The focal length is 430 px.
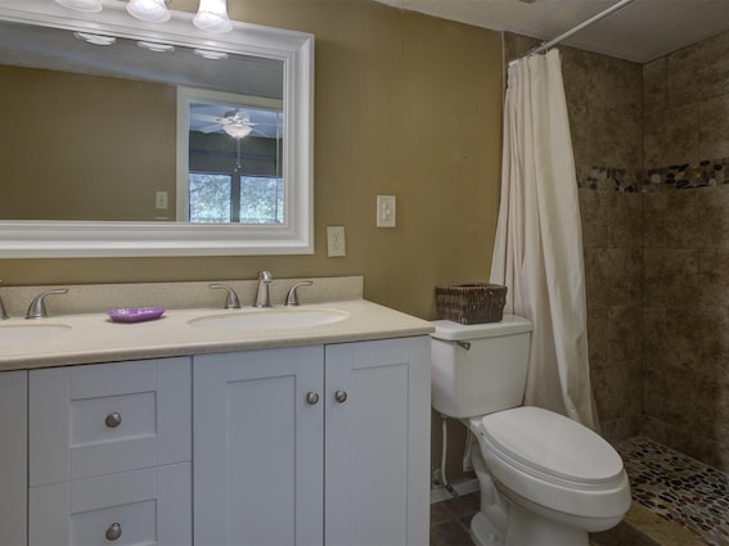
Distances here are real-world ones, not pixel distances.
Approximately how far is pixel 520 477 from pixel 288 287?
0.98 meters

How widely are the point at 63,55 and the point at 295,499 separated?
4.97ft

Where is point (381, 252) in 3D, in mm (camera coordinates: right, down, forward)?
(69, -84, 1758)

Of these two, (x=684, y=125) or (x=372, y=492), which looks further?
(x=684, y=125)

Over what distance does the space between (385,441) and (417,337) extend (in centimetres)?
30

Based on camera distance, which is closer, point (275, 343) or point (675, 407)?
point (275, 343)

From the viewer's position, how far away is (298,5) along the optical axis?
1.60 metres

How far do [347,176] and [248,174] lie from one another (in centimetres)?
38

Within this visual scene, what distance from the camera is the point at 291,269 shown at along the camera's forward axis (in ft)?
5.34

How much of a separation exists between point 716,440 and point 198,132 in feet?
8.64

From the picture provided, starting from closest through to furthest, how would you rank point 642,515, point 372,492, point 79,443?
1. point 79,443
2. point 372,492
3. point 642,515

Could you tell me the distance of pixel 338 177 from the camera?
1.68 m

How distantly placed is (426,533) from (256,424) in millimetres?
631

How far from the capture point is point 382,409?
3.94 feet

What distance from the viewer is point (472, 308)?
1.65 m

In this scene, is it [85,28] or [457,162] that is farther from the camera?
[457,162]

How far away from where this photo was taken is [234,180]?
1.57 meters

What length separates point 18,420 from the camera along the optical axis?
90 cm

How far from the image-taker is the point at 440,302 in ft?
5.88

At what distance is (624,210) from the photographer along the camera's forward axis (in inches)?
89.0

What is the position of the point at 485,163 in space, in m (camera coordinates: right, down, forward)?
(0.54, -0.49, 1.93)

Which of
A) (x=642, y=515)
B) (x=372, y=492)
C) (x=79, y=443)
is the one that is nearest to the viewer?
(x=79, y=443)

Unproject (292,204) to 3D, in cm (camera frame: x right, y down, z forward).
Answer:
(-27, -26, 164)
